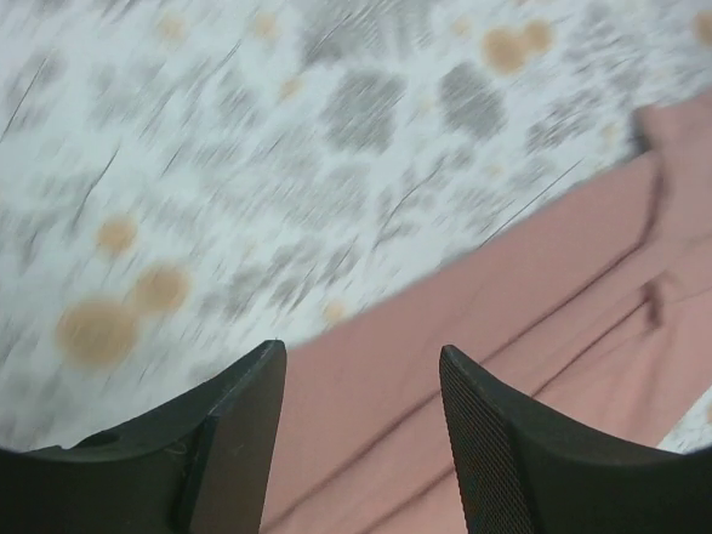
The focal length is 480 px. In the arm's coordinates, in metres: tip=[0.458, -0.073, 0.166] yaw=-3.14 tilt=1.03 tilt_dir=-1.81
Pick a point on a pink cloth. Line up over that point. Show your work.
Pink cloth: at (610, 304)
Spot straight below the gripper: (266, 350)
Offset right in the picture ≈ 0.284 m
Offset up in the picture ≈ 0.040 m
Picture right, in the arm's axes = (cos(yaw), sin(yaw)) = (cos(-3.14), sin(-3.14)) = (-1.000, -0.002)
Picture up, in the arm's axes = (-sin(yaw), cos(yaw)) = (0.002, -1.000)
Move = offset right × picture right + offset up × picture up = 0.284 × (-1.000, -0.002) + 0.040 × (0.002, -1.000) = (-0.284, -0.041) m
New position = tip + move = (0.458, -0.073) + (-0.284, -0.041) = (0.174, -0.114) m
Length of the move = √((-0.284)² + (-0.041)²) = 0.287 m
Lined up to begin with (within 0.02 m)? 0.287 ≥ 0.02, so no
